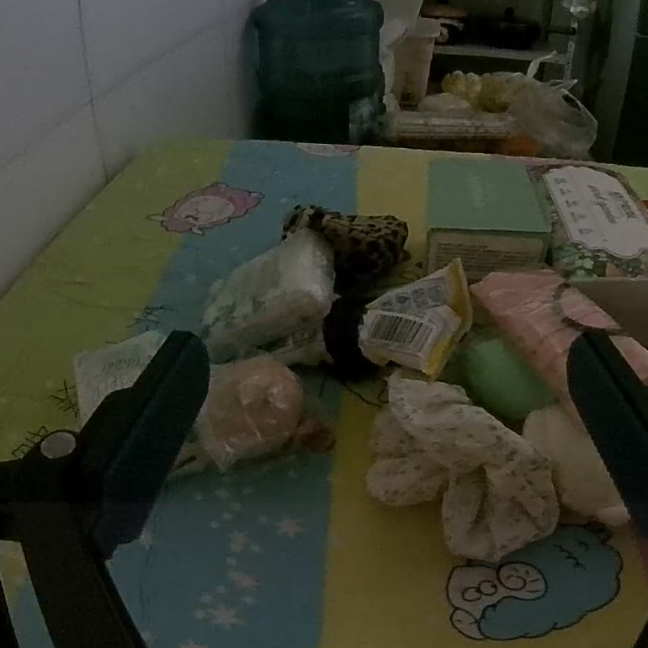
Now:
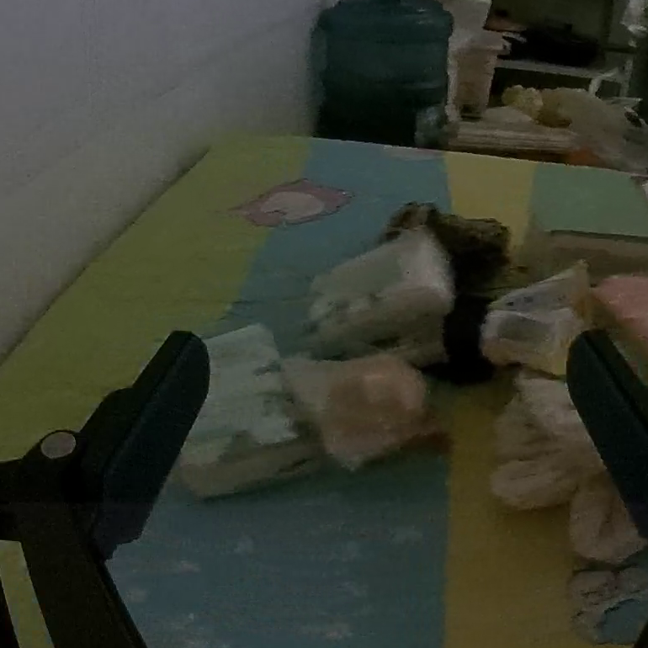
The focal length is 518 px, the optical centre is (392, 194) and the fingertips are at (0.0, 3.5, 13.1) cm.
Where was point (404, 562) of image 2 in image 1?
[287, 555]
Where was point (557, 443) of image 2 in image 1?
[419, 443]
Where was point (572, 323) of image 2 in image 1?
[448, 321]
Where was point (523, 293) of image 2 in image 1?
[399, 292]
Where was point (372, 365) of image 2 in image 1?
[252, 368]
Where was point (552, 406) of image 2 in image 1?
[411, 406]
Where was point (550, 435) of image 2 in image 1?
[410, 435]
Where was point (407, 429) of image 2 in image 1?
[277, 429]
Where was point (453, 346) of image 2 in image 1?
[334, 347]
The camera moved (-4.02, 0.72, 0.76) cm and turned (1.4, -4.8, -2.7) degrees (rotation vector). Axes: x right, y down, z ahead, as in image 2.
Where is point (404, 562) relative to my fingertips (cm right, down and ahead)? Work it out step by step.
In image 1: (287, 555)
Lens distortion: too large to triangulate
Depth ≈ 15.9 cm
Right of the camera ≈ 0.5 cm
Down from the camera ≈ 13.9 cm
Offset = (right, down, depth) - fingertips = (0.5, 13.9, 15.9) - (0.0, 3.5, 13.1) = (0.5, 10.4, 2.8) cm
Is that point where the fingertips would close? no
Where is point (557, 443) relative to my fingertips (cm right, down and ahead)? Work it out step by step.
In image 1: (419, 443)
Lens distortion: too large to triangulate
Depth ≈ 16.7 cm
Right of the camera ≈ 6.1 cm
Down from the camera ≈ 9.2 cm
Offset = (right, down, depth) - fingertips = (6.1, 9.2, 16.7) - (0.0, 3.5, 13.1) = (6.1, 5.7, 3.6) cm
Is that point where the fingertips would close? no
